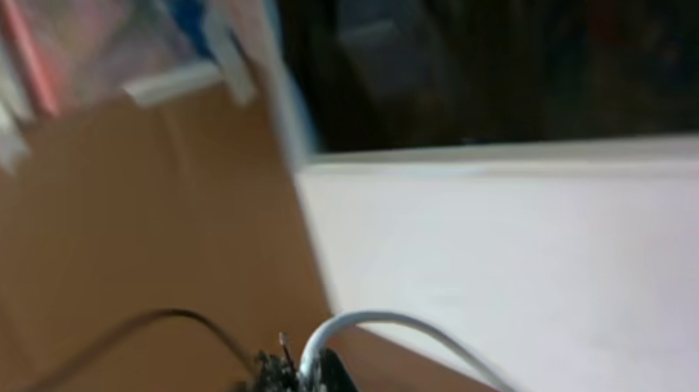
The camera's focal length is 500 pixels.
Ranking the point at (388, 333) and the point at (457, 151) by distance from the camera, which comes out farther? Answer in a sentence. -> The point at (388, 333) is deeper.
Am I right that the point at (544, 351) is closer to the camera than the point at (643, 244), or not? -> no
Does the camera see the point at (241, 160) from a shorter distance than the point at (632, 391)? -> no
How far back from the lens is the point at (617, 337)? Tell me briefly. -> About 23.9 inches.
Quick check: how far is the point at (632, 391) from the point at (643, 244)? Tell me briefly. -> Around 7.6 inches, point to point.
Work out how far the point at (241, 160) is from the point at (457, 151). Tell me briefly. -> ~18.6 inches
